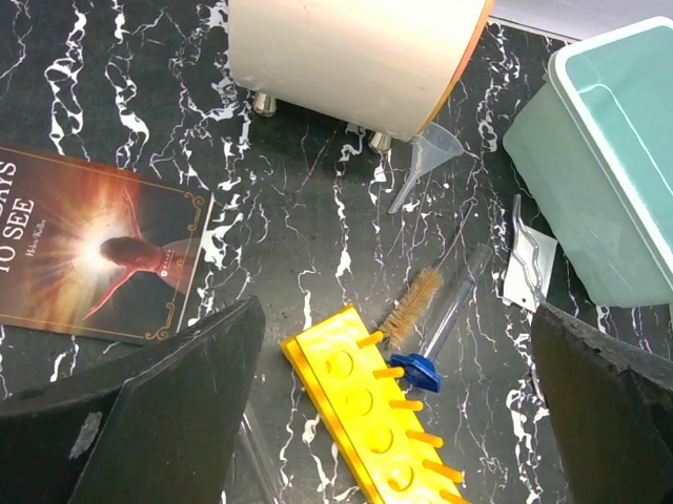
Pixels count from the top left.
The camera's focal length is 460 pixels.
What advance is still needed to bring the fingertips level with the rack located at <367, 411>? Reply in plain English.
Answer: Depth-wise, along the approach, the rack located at <367, 411> lies in front of the fingers by 6.3 cm.
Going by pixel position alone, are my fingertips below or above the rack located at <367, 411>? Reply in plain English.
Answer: In the photo, the fingertips are above the rack located at <367, 411>.
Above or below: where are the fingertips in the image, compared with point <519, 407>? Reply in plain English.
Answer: In the image, the fingertips are above point <519, 407>.
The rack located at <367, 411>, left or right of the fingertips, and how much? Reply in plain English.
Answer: In the left-right direction, the rack located at <367, 411> is displaced from the claw by 2.6 cm left.
